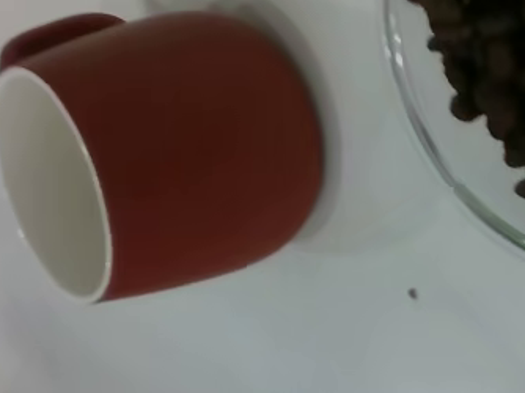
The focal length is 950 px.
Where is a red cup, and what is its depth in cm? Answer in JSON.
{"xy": [161, 145], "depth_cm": 29.2}
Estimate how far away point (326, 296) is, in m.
0.369
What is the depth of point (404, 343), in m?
0.343
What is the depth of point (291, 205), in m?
0.332
